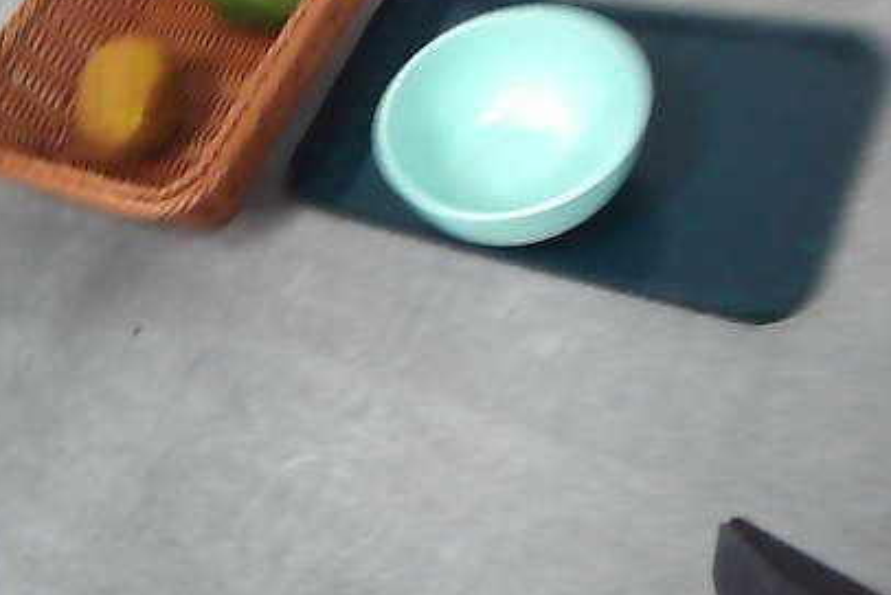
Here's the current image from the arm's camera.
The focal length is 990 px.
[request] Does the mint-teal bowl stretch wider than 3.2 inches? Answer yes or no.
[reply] yes
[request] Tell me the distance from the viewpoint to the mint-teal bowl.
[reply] 19.3 inches
